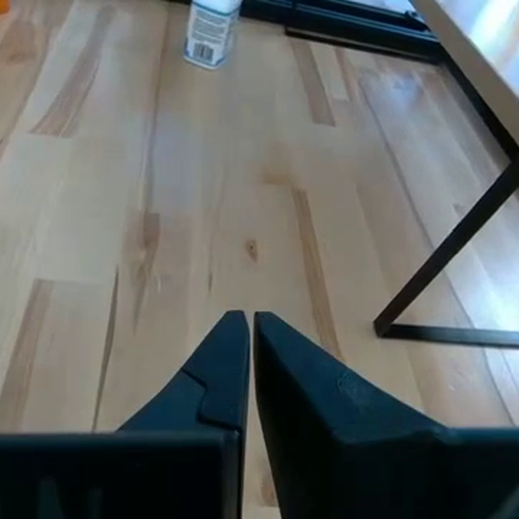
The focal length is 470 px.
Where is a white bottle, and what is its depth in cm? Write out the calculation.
Location: (209, 55)
Edges: (187, 29), (233, 35)
Size in the image = √((233 - 187)² + (35 - 29)²) = 46 px
True size ≈ 4.2 cm
Distance = focal length · true size / size in the image = 470 · 4.2 / 46 = 42.9 cm
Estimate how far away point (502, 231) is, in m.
0.378
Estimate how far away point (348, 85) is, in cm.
48.8
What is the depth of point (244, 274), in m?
0.294
